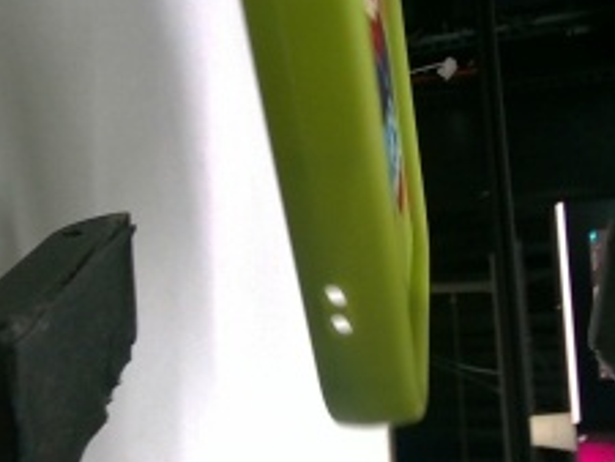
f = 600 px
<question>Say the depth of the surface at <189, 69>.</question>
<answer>approximately 202 millimetres</answer>
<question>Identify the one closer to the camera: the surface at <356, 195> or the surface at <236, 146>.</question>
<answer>the surface at <356, 195></answer>
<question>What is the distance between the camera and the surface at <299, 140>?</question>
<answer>approximately 78 millimetres</answer>
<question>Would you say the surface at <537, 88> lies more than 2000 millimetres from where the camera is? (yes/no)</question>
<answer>no</answer>
